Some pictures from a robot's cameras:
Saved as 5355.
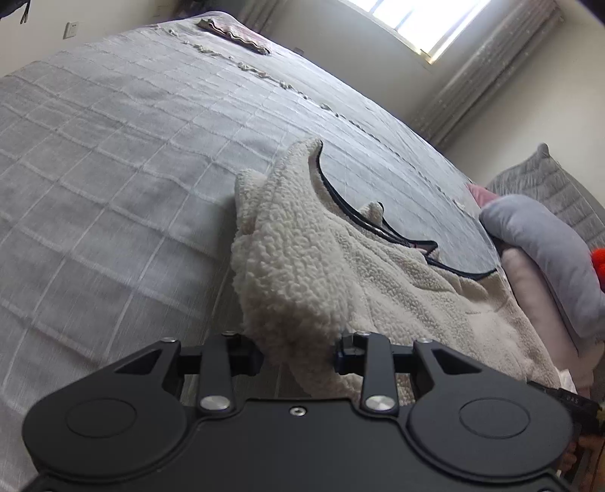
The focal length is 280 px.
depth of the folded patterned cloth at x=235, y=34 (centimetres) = 78.4
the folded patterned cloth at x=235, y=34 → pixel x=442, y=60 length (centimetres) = 196.8
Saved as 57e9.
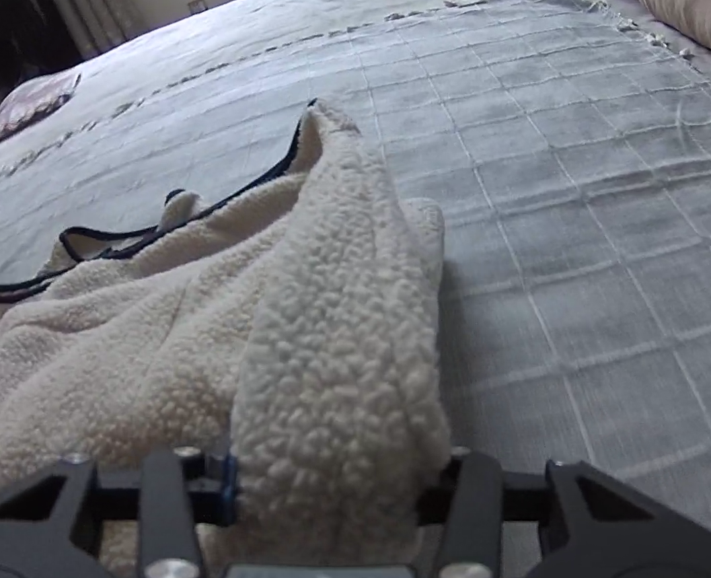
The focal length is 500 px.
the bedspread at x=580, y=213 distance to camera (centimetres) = 32.9
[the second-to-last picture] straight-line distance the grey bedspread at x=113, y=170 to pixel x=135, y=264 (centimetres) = 12.2
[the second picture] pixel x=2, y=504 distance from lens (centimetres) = 6.1
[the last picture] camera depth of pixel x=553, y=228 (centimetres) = 32.6
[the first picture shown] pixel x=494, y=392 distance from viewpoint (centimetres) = 5.4
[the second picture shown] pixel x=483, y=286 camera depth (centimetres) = 30.7
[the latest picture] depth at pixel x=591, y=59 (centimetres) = 48.4
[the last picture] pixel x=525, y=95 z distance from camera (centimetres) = 45.8
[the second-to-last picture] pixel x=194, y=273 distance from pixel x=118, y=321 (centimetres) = 8.3
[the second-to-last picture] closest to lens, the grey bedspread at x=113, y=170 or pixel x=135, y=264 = pixel x=135, y=264
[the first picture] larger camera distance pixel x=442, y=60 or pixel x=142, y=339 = pixel x=442, y=60
